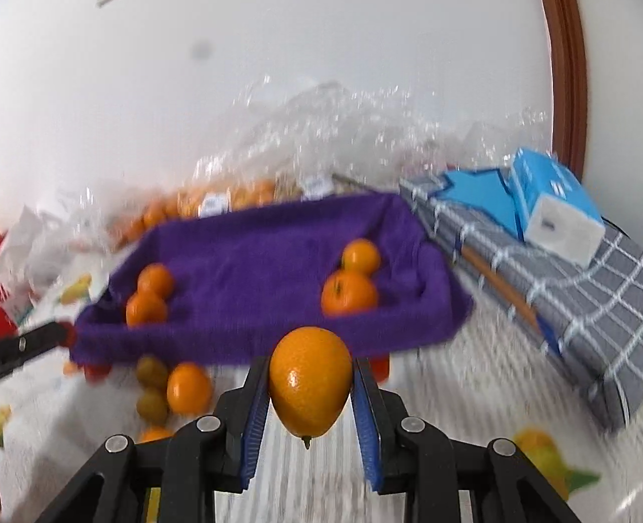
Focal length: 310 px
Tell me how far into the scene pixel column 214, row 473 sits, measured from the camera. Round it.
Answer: Around 6 cm.
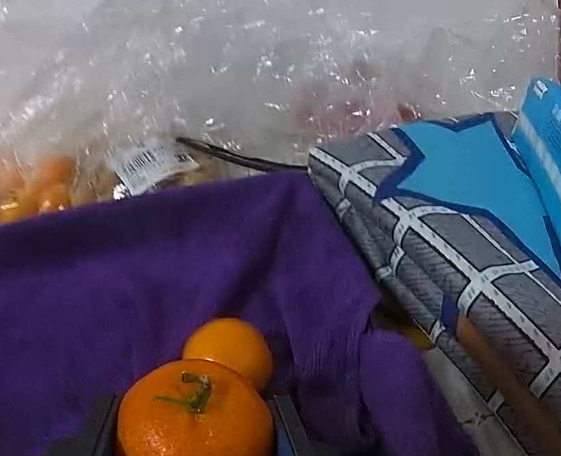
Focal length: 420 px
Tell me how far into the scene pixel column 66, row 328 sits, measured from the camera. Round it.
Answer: Around 19 cm.
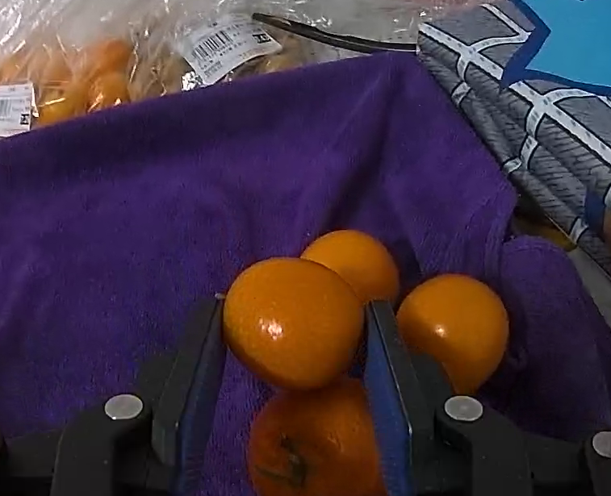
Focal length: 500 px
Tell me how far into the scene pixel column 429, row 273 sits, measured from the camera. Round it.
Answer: Around 17 cm.
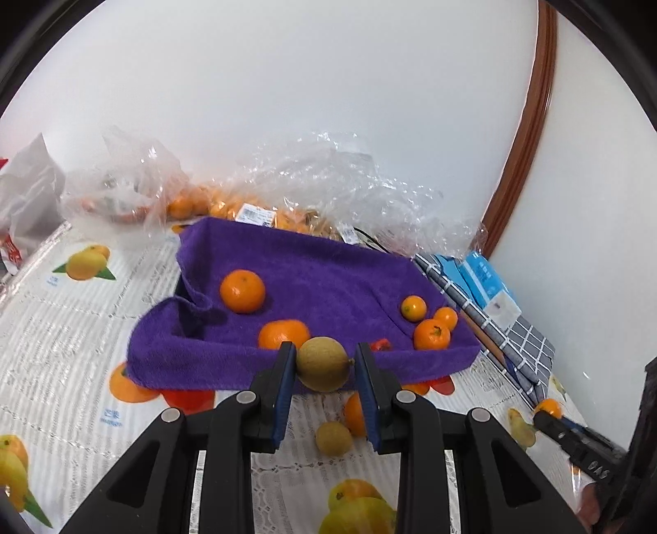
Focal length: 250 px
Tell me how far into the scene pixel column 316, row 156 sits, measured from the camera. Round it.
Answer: Around 43 cm.
